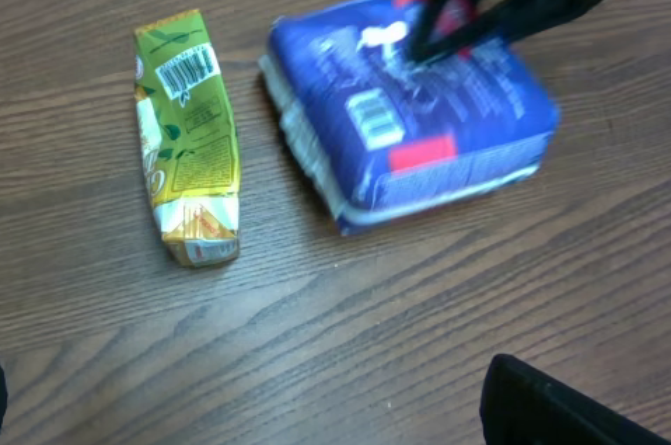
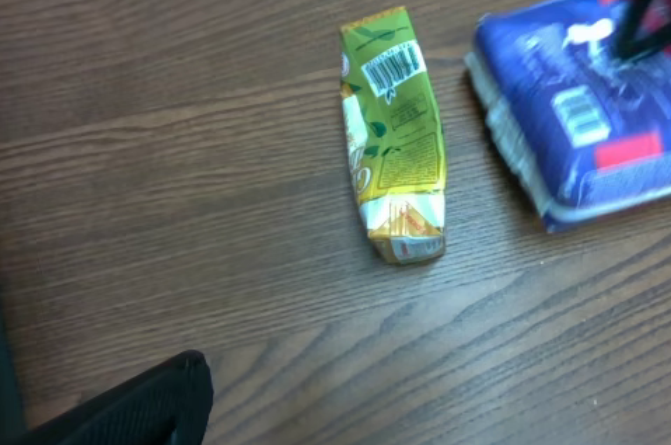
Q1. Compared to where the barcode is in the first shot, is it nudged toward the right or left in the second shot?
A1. right

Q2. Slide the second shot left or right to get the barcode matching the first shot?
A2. left

